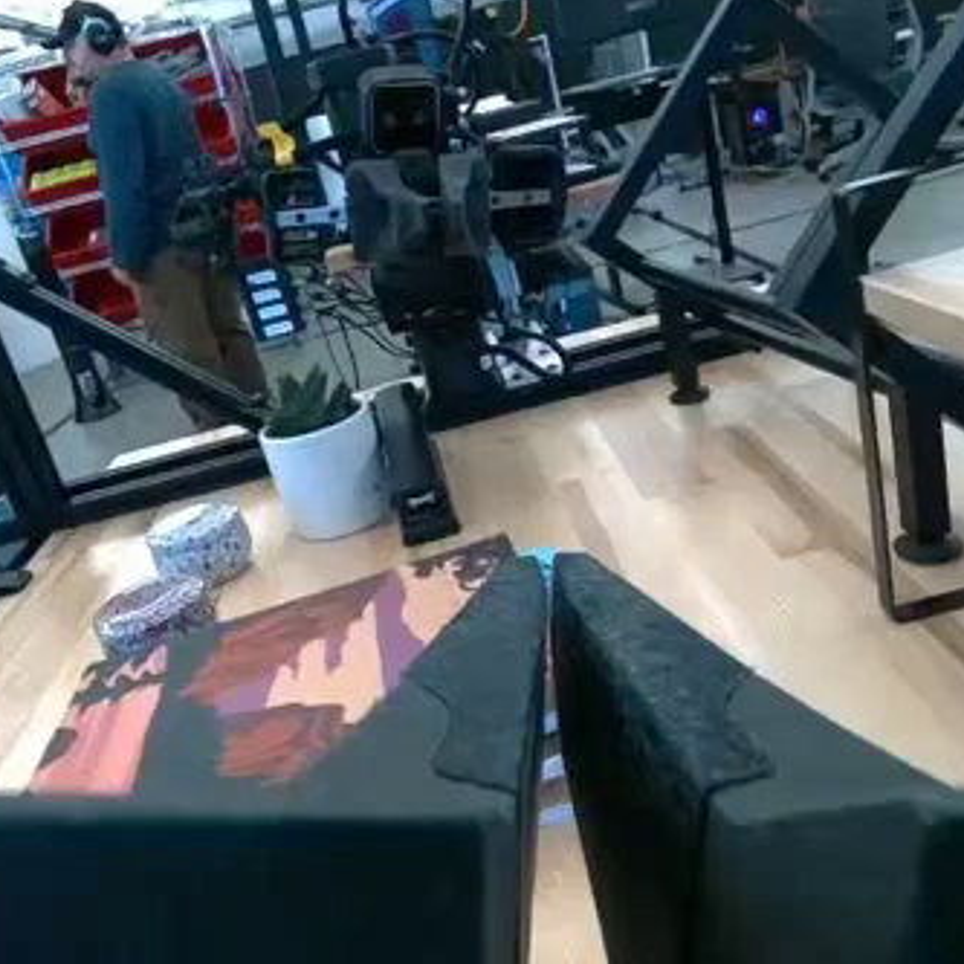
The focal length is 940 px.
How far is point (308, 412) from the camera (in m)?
0.614
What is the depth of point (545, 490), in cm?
60.2
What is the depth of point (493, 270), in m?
0.749
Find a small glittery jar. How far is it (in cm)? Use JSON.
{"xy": [157, 612], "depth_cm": 48.2}
